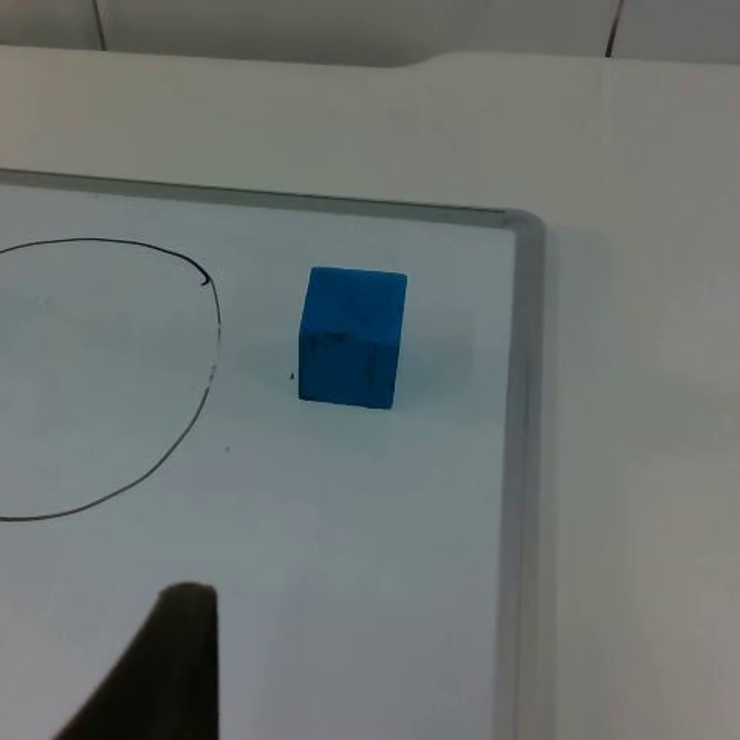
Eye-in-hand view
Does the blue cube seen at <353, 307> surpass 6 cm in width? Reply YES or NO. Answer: NO.
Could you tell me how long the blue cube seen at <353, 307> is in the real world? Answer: 6.7 cm.
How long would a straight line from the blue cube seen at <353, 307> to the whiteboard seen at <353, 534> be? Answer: 10.8 cm.
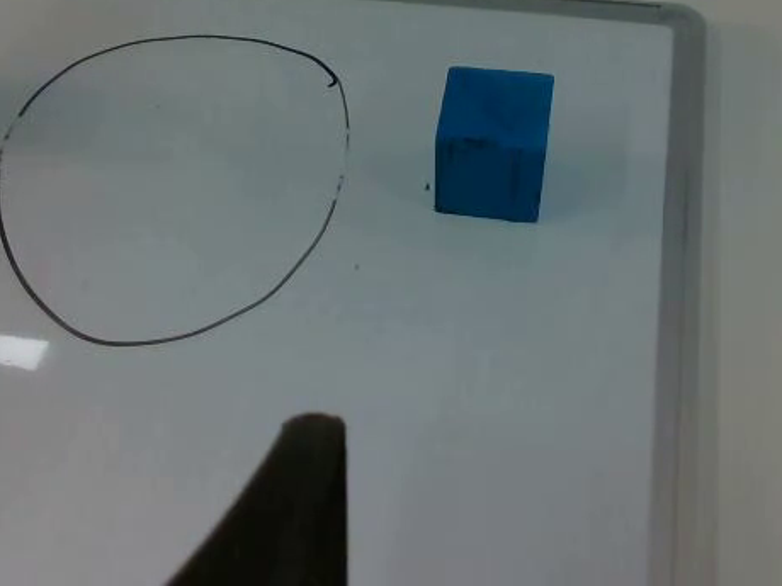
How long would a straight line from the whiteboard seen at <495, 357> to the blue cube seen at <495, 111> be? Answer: 10.7 cm.
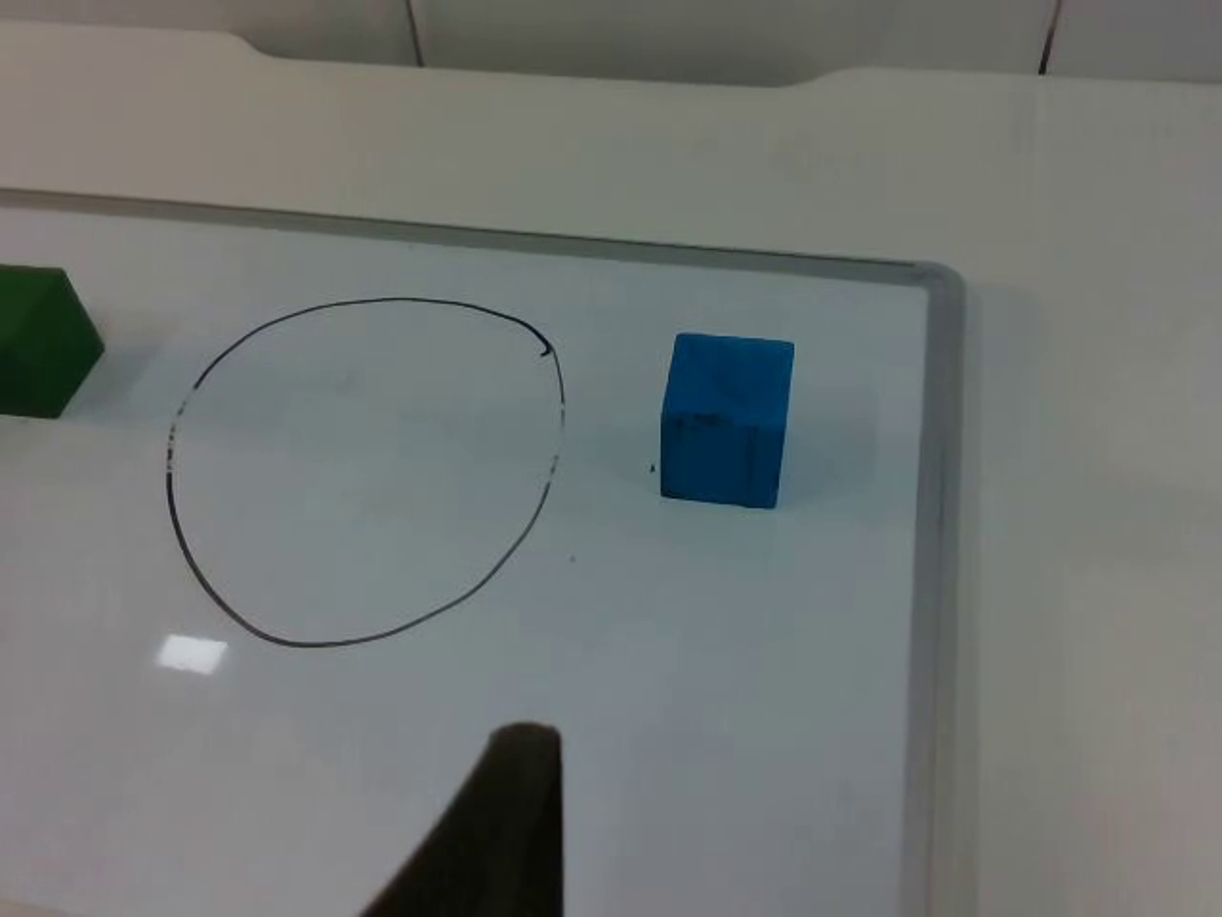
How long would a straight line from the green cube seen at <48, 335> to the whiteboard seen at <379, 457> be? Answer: 16.1 cm.
